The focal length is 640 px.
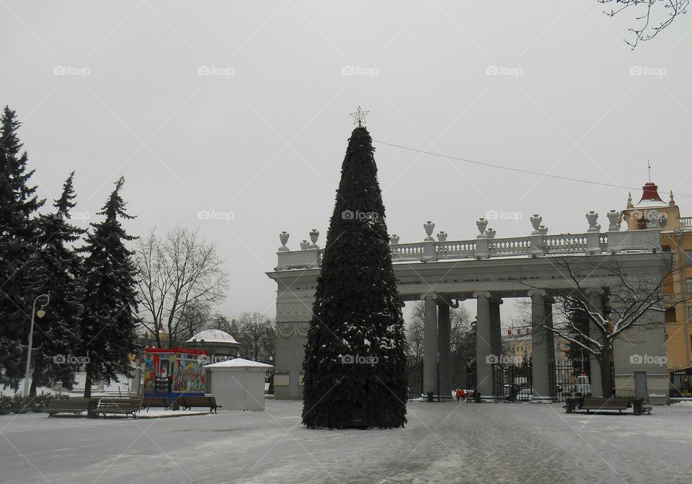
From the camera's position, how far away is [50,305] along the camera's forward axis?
36312 millimetres

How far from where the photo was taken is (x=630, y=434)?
60.1ft

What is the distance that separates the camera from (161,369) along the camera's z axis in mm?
34656

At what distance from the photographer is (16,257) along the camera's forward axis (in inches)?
1389

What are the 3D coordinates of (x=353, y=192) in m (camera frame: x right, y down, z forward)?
(0.26, -1.69, 21.92)

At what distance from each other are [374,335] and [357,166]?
19.4 ft

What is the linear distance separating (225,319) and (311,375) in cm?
5264

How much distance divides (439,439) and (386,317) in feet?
16.3

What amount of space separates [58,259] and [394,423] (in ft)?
84.7

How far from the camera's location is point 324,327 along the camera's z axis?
20844 mm

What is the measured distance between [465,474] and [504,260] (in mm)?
31218

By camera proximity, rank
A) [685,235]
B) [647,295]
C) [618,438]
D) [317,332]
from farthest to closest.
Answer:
[685,235]
[647,295]
[317,332]
[618,438]

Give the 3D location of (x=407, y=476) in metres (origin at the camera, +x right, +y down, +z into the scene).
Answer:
(1.02, 3.87, 10.66)

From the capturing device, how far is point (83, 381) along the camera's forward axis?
6594 cm

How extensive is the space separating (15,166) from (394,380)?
27507 mm

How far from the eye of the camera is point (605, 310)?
41.7 m

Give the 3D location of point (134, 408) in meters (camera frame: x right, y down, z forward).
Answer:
(-8.87, 6.98, 27.02)

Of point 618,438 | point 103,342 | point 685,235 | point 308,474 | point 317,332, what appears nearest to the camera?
point 308,474

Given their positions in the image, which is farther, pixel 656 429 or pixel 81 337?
pixel 81 337

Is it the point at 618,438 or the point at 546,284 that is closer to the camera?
the point at 618,438

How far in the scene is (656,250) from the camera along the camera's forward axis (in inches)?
1497

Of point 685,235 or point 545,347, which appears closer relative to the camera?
point 545,347

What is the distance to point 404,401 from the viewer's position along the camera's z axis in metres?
20.5
